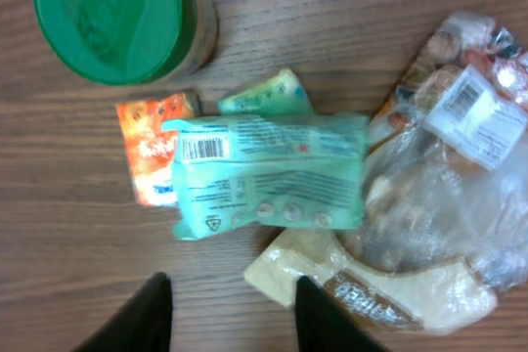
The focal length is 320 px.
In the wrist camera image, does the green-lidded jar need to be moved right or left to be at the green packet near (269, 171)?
Right.

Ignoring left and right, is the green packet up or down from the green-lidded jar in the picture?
Down.

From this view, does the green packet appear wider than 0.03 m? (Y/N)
Y.

